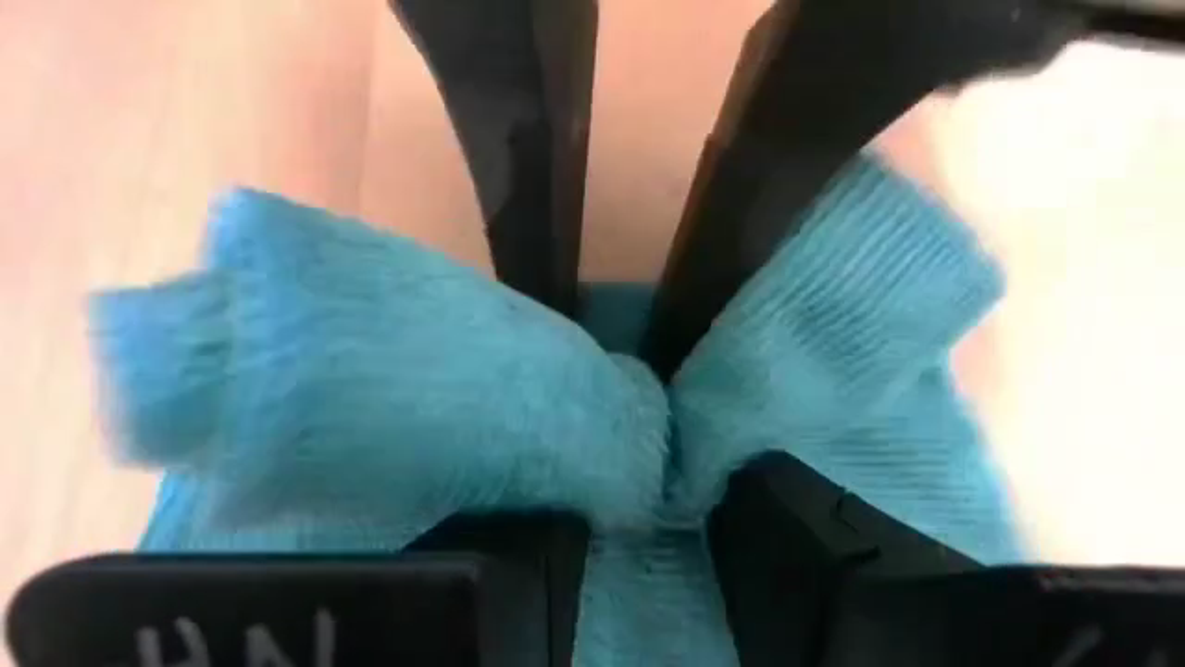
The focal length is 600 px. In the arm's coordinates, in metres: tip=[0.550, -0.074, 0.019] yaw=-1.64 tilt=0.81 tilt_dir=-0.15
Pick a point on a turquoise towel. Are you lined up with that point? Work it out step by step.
Turquoise towel: at (356, 397)
Spot straight below the gripper: (653, 443)
Error right in the image ≈ -0.045 m
Error up in the image ≈ -0.003 m
Image right, in the arm's axes = (cos(yaw), sin(yaw)) = (cos(-1.64), sin(-1.64)) = (-0.069, -0.998)
Image up, in the arm's axes = (-sin(yaw), cos(yaw)) = (0.998, -0.069)
Move = error right · image right + error up · image up = -0.045 · (-0.069, -0.998) + (-0.003) · (0.998, -0.069) = (0.000, 0.045) m
New position = tip + move = (0.550, -0.074) + (0.000, 0.045) = (0.550, -0.029) m
Distance to move = √(0.000² + 0.045²) = 0.045 m
Lined up (within 0.02 m)? 0.045 ≥ 0.02, so no
